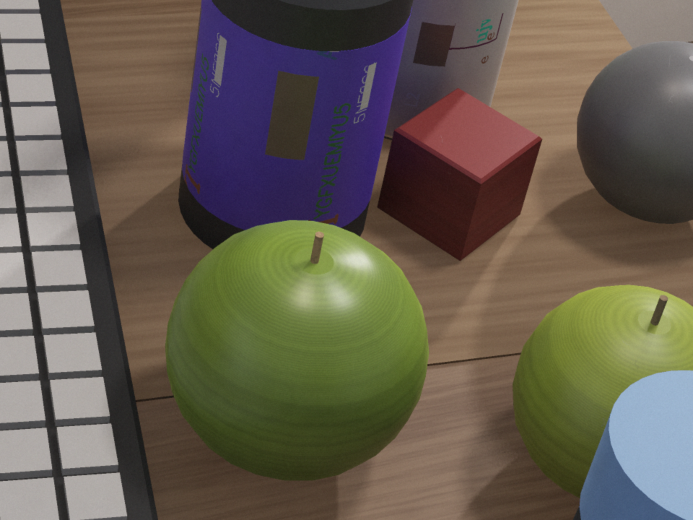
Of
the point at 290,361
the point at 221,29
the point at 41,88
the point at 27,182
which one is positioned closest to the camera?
the point at 290,361

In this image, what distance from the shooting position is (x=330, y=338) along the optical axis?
484 millimetres

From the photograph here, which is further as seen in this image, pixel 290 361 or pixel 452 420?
pixel 452 420

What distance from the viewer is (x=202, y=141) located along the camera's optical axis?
581mm

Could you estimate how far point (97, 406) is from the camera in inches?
20.45

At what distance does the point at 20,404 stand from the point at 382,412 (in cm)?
10.9

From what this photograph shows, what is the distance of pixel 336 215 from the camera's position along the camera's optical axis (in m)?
0.591

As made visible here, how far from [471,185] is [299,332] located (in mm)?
133

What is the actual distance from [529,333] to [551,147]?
0.107 meters

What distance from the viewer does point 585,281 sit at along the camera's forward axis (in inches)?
24.43

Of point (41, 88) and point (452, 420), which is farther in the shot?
point (41, 88)

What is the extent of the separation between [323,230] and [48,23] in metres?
0.202

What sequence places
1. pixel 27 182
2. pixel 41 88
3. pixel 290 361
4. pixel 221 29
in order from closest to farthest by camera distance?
pixel 290 361
pixel 221 29
pixel 27 182
pixel 41 88

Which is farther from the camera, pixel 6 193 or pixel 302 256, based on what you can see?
pixel 6 193

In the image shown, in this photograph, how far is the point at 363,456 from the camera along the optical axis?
50.7 centimetres

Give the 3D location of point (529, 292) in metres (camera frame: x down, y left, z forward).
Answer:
(0.011, -0.064, 0.612)

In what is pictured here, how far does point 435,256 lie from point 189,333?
5.69 inches

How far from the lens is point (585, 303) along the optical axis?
0.525 metres

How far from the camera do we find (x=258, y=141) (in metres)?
0.564

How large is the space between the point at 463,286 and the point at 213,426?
0.141m

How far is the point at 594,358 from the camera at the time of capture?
19.98 inches

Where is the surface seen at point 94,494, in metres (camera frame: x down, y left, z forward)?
(0.067, 0.072, 0.495)

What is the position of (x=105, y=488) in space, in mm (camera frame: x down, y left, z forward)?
(65, 69, 497)
